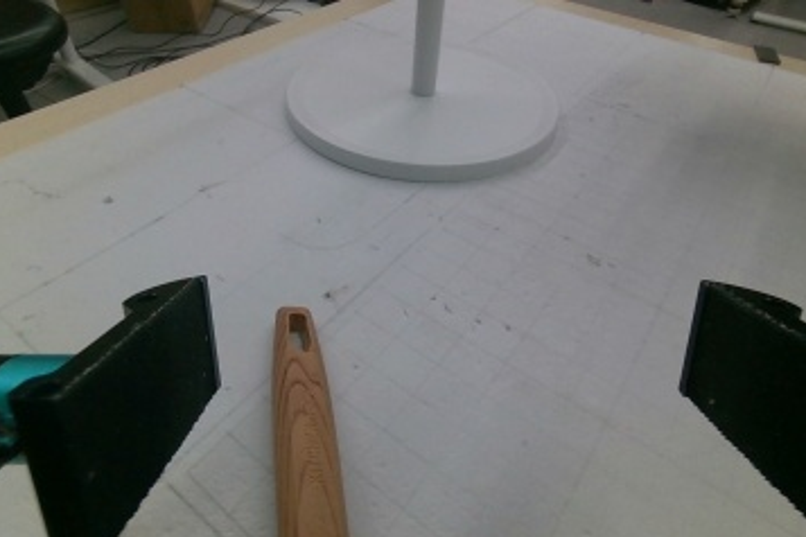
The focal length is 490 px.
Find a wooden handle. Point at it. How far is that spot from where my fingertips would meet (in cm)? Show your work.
Where the fingertips would meet: at (444, 298), depth ≈ 11.2 cm
Wooden handle: at (310, 506), depth ≈ 15.3 cm
Forward = object depth − fingertip depth = 15.3 − 11.2 = 4.1 cm
Right of the fingertips ≈ -3.8 cm
Down from the fingertips ≈ 6.8 cm
Straight-line distance = √(forward² + right² + down²) = √(4.1² + (-3.8)² + 6.8²) = 8.8 cm
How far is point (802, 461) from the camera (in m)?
0.069
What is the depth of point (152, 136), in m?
0.340
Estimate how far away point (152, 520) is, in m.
0.165
